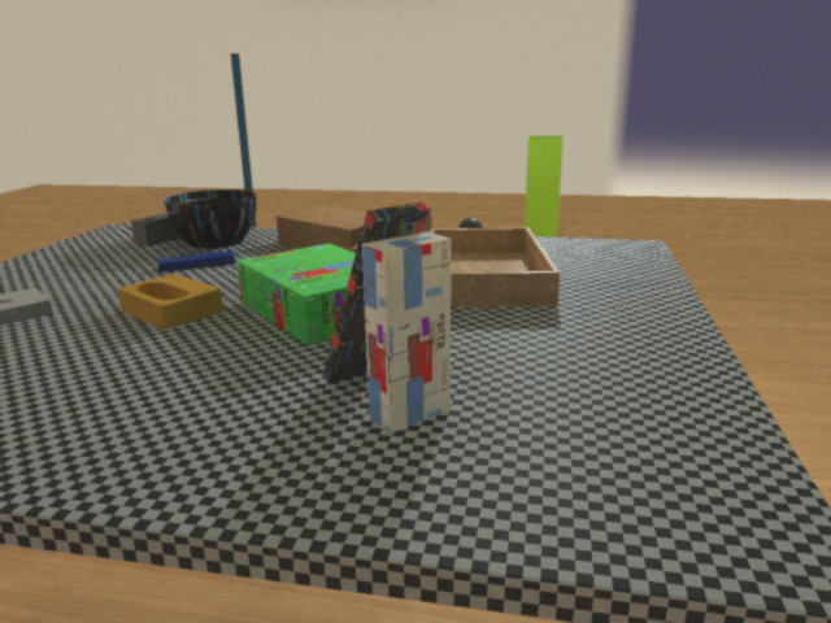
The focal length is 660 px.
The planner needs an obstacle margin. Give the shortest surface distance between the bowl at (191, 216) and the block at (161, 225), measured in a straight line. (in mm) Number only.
11

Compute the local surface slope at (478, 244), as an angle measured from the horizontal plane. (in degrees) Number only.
90

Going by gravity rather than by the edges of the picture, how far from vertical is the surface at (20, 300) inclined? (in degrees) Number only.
88

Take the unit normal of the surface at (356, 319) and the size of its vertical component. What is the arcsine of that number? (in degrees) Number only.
28

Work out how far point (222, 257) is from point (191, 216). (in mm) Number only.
114

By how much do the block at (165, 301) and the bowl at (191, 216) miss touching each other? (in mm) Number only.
220

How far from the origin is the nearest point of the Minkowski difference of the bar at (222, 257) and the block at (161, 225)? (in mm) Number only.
147

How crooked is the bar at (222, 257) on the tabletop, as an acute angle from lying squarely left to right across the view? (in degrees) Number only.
20

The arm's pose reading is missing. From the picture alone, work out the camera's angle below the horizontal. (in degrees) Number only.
20

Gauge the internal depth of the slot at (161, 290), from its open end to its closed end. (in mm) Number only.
20

